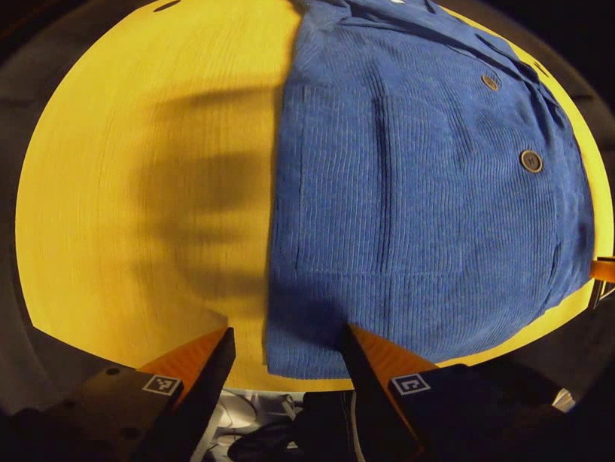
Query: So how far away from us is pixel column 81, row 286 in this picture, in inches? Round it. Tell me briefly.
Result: In this image, the depth of pixel column 81, row 286 is roughly 6 inches.
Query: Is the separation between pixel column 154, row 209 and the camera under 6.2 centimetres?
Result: No
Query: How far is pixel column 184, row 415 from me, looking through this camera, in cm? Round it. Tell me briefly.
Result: The z-distance from the camera to pixel column 184, row 415 is 5 centimetres.
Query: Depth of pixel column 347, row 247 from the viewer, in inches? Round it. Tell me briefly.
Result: Relative to the camera, pixel column 347, row 247 sits at a depth of 6 inches.
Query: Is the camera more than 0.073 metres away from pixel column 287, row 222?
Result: Yes
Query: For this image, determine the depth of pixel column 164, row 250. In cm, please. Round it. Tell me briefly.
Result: Looking through the camera, pixel column 164, row 250 is about 15 centimetres away.
